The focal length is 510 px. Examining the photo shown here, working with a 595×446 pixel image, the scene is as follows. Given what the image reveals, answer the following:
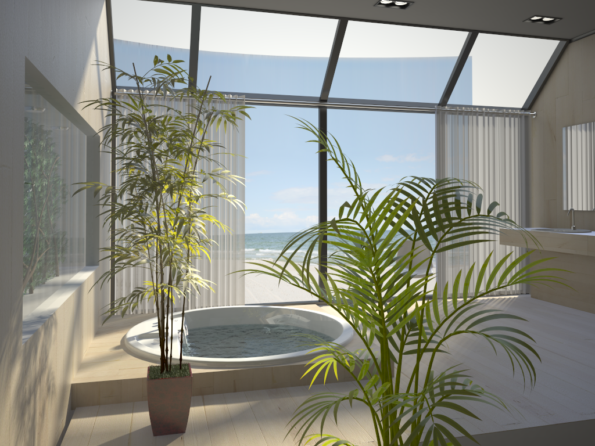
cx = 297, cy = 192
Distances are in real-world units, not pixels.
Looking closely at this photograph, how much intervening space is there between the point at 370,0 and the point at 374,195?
3479 mm

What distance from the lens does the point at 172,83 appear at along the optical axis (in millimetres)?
2282

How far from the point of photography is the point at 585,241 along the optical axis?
4485 millimetres

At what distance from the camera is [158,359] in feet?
9.94

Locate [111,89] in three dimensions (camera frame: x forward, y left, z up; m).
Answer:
(4.69, 1.70, 0.93)

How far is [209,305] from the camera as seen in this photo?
4875 millimetres

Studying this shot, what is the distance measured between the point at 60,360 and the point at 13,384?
0.82 metres

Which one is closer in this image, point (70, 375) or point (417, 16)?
point (70, 375)

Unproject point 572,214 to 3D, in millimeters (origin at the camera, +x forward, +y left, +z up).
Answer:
(5121, -2739, -223)

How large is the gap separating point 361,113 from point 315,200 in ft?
10.0

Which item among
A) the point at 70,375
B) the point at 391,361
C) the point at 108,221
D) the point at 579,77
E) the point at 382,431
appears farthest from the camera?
the point at 579,77

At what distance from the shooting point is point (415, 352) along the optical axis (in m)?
1.69

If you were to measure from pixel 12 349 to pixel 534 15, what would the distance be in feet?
15.7

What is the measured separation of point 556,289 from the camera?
5.34 metres

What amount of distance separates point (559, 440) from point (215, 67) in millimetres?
14242

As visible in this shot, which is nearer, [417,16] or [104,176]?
[104,176]

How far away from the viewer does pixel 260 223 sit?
51.0 feet

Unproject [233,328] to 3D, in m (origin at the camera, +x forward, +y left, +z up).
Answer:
(4.23, 0.52, -1.13)

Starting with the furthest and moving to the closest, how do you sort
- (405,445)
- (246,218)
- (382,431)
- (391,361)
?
(246,218) > (391,361) > (382,431) > (405,445)

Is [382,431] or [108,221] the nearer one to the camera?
[382,431]

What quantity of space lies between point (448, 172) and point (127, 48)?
11405 mm

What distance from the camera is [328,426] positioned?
2439 mm

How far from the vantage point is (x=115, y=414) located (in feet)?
8.46
